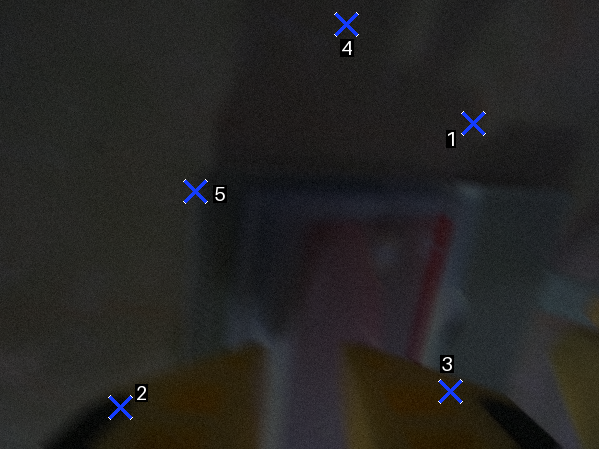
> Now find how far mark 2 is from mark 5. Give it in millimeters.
48 millimeters
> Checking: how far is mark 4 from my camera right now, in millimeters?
94 millimeters
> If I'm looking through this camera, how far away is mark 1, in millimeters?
128 millimeters
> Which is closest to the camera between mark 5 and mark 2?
mark 2
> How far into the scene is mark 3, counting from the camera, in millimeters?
67 millimeters
